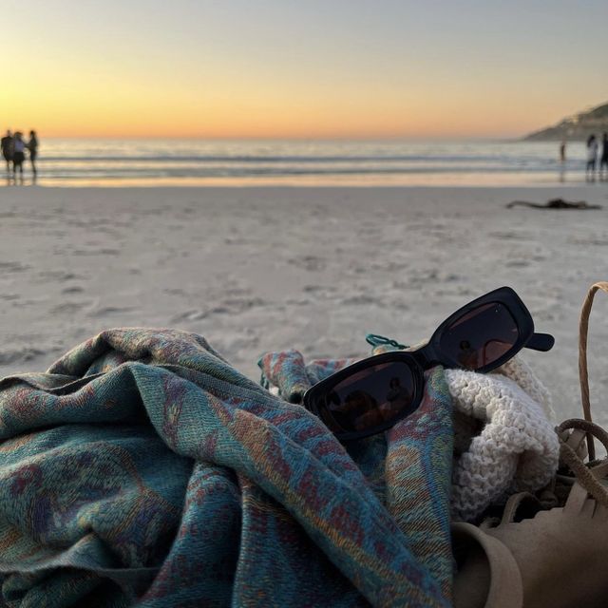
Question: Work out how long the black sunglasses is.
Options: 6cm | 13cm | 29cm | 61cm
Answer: 13cm

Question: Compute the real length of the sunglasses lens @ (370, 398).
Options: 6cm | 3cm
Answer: 6cm

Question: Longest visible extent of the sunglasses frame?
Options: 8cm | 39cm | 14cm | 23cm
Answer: 14cm

